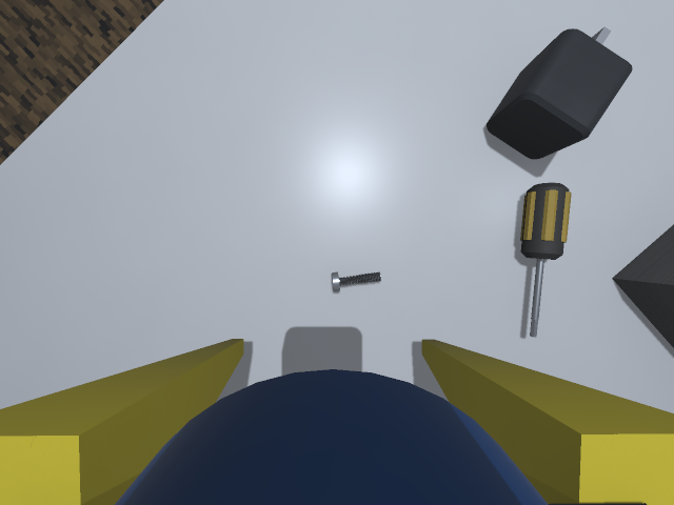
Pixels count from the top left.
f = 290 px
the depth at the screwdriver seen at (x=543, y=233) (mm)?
about 156mm

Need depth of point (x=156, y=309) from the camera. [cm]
about 17.7cm

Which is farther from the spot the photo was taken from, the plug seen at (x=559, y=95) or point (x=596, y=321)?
point (x=596, y=321)

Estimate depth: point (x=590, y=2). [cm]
about 17.3cm

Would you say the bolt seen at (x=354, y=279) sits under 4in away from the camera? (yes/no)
no

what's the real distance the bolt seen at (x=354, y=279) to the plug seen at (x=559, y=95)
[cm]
about 13.3cm

